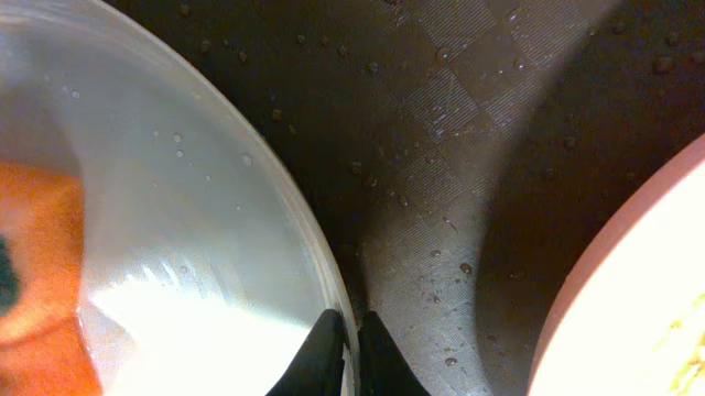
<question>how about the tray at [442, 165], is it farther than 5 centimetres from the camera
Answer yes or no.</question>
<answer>yes</answer>
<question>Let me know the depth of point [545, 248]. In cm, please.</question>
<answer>roughly 8.6 centimetres</answer>
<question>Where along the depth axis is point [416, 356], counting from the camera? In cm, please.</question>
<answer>roughly 10.3 centimetres</answer>
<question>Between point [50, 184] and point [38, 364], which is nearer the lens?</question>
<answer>point [50, 184]</answer>
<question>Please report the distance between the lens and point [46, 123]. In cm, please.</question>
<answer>roughly 9.8 centimetres</answer>
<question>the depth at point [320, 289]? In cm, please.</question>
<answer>roughly 9.9 centimetres</answer>
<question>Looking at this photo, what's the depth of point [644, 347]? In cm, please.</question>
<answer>roughly 7.8 centimetres</answer>
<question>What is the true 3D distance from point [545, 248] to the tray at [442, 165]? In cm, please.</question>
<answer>roughly 3.2 centimetres</answer>
